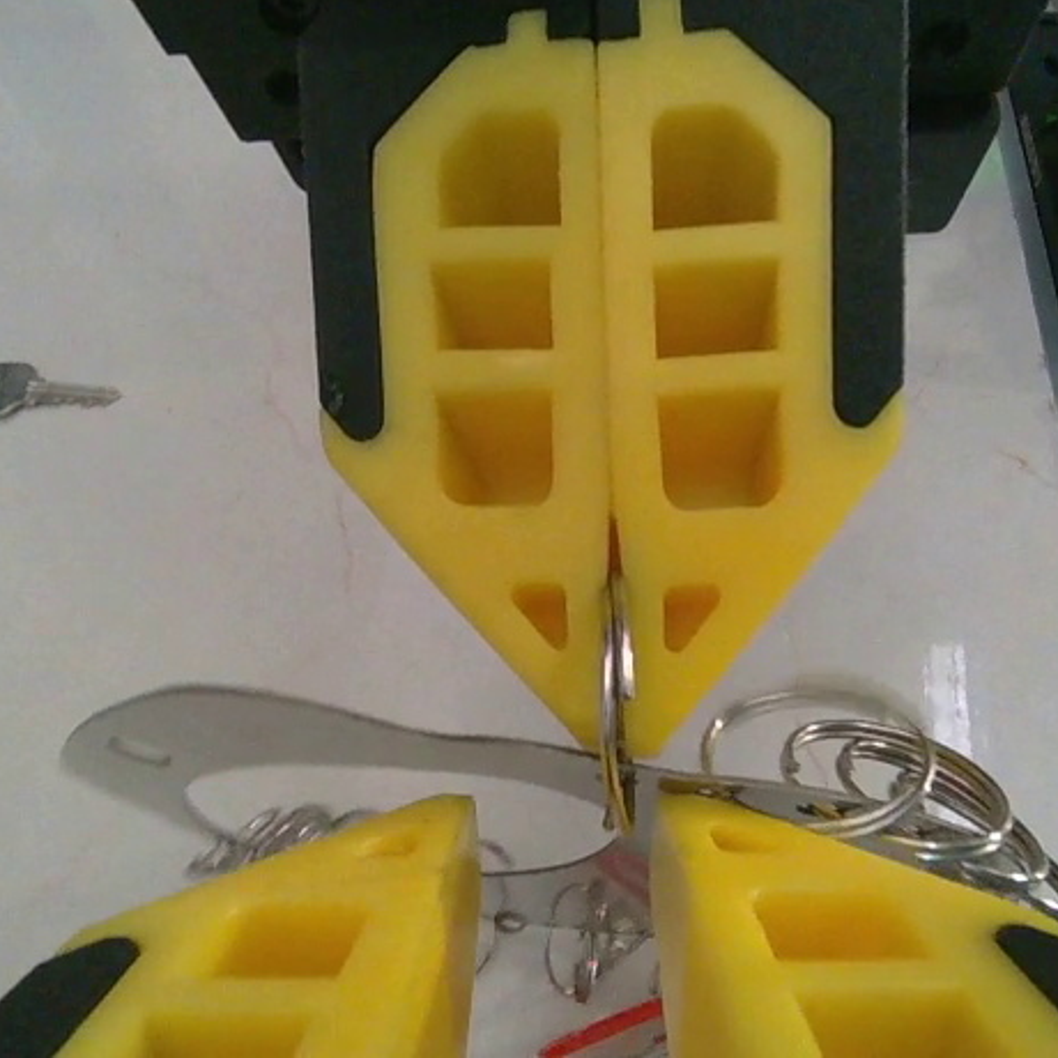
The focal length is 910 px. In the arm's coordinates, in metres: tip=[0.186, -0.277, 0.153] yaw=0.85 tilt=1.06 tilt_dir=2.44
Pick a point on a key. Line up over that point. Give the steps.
Key: pixel (5, 389)
Where the gripper would land: (592, 1003)
Error right in the image ≈ -0.200 m
Error up in the image ≈ 0.189 m
Image right, in the arm's axes = (cos(yaw), sin(yaw)) = (cos(0.85), sin(0.85)) = (0.660, 0.751)
Image up, in the arm's axes = (-sin(yaw), cos(yaw)) = (-0.751, 0.660)
Move = error right × image right + error up × image up = -0.200 × (0.660, 0.751) + 0.189 × (-0.751, 0.660) = (-0.274, -0.025) m
New position = tip + move = (0.186, -0.277) + (-0.274, -0.025) = (-0.088, -0.302) m
Length of the move = √((-0.274)² + (-0.025)²) = 0.275 m
Already lined up (within 0.02 m)? 0.275 ≥ 0.02, so no
